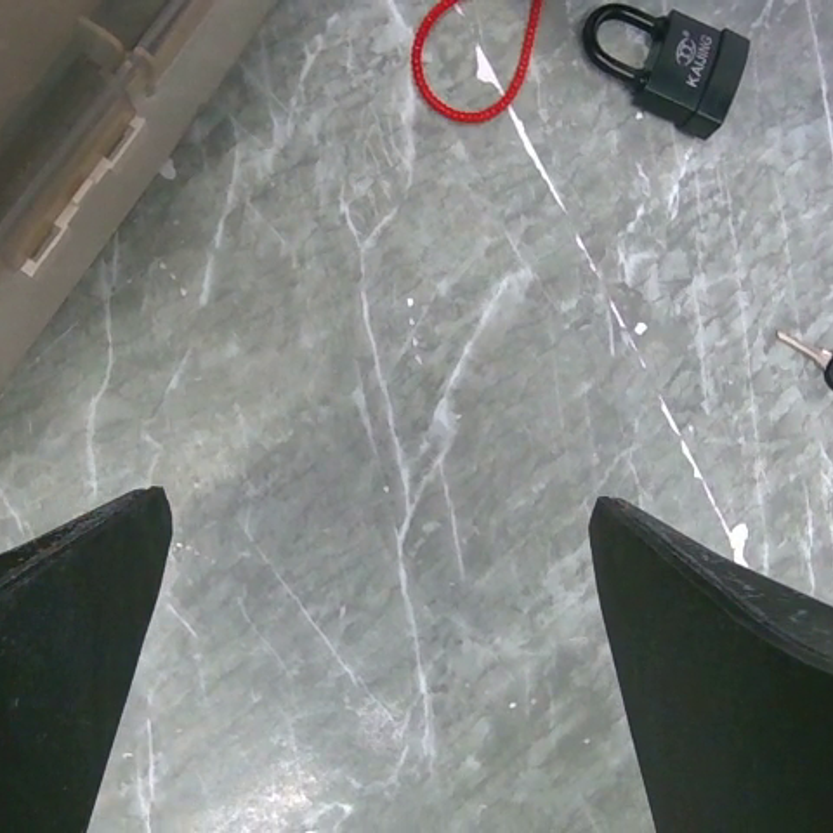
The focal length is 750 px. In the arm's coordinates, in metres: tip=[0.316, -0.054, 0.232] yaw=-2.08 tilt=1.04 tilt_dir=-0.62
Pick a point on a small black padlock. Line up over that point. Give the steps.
Small black padlock: at (688, 78)
Where the gripper would land: (310, 520)
Error right in the image ≈ 0.191 m
Error up in the image ≈ 0.237 m
Image right, in the arm's axes = (cos(yaw), sin(yaw)) = (cos(-2.08), sin(-2.08)) = (-0.487, -0.873)
Image up, in the arm's axes = (-sin(yaw), cos(yaw)) = (0.873, -0.487)
Move = error right · image right + error up · image up = 0.191 · (-0.487, -0.873) + 0.237 · (0.873, -0.487) = (0.114, -0.282) m
Goal = tip + move = (0.316, -0.054) + (0.114, -0.282) = (0.430, -0.336) m
Length of the move = √(0.114² + (-0.282)²) = 0.304 m
Lined up already (within 0.02 m)? 0.304 ≥ 0.02, so no
